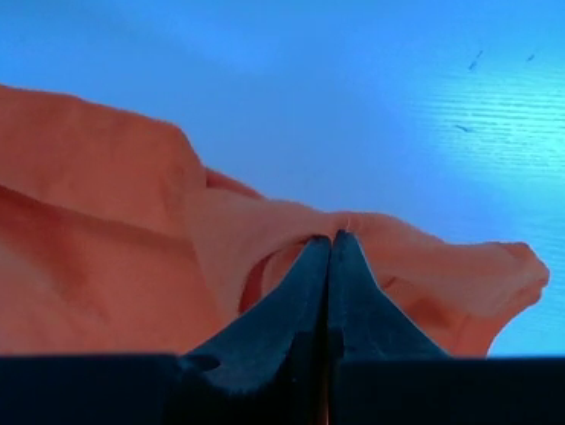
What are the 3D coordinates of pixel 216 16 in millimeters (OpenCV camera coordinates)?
(-56, -167, 512)

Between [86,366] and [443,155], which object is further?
[443,155]

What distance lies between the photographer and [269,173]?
0.494 metres

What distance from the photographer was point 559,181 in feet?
1.448

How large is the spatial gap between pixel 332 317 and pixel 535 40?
0.430 metres

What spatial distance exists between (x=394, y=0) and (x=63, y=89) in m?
0.294

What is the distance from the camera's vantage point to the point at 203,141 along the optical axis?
50.8cm

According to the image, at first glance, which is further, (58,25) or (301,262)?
(58,25)

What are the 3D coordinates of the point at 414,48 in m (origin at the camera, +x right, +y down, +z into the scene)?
(0.106, -0.132, 0.472)

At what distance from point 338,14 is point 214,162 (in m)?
0.159

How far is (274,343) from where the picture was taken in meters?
0.086

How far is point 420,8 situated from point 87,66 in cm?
28.9

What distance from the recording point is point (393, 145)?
472 millimetres

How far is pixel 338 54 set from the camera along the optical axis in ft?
1.595

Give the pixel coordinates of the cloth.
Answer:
[48,211]

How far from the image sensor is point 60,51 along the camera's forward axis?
54.3 cm

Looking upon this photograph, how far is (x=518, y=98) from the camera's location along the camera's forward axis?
0.451 meters

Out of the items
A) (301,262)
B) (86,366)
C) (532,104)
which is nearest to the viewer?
(86,366)
